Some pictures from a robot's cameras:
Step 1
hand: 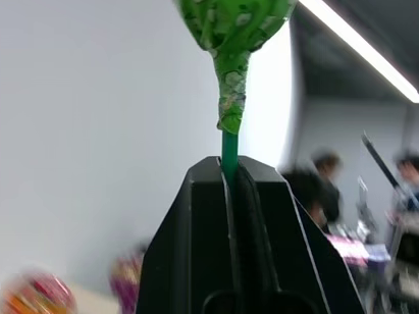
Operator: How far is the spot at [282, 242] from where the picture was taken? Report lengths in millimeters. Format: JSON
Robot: {"answer_mm": 65}
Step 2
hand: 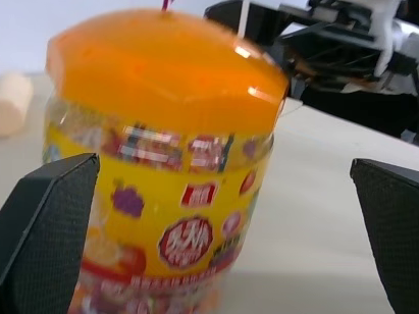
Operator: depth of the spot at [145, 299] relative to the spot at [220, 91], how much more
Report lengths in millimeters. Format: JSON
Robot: {"answer_mm": 49}
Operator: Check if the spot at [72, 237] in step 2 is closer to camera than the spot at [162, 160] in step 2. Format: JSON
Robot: {"answer": true}
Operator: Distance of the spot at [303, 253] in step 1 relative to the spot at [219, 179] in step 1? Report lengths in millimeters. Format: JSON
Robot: {"answer_mm": 21}
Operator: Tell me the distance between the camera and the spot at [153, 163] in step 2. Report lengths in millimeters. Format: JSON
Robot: {"answer_mm": 177}
